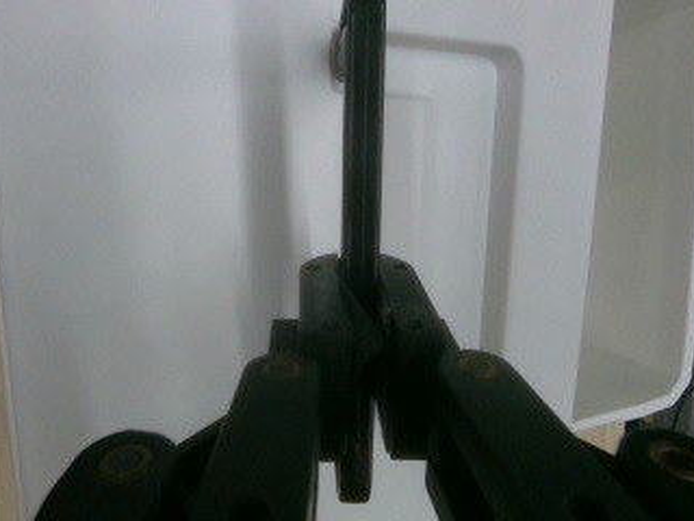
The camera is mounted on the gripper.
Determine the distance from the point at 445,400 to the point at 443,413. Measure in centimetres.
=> roughly 0.2 centimetres
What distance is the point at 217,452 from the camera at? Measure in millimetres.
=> roughly 54 millimetres
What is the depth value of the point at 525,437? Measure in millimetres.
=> roughly 59 millimetres
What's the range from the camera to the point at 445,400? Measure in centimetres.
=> roughly 6.9 centimetres
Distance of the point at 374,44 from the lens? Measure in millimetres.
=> roughly 88 millimetres
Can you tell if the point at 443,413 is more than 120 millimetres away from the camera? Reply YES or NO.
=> NO
